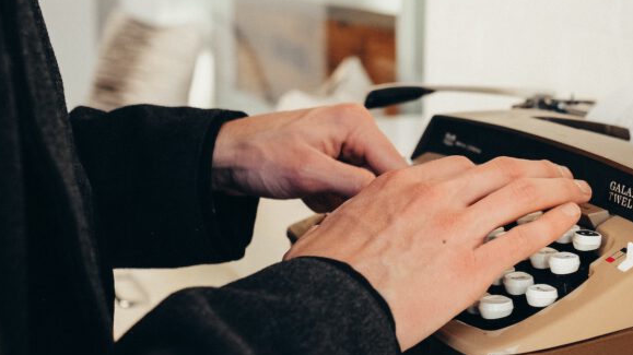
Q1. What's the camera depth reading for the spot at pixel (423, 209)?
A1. Roughly 82 cm.

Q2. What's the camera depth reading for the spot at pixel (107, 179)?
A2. Roughly 101 cm.

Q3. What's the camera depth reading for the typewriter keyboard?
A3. Roughly 87 cm.

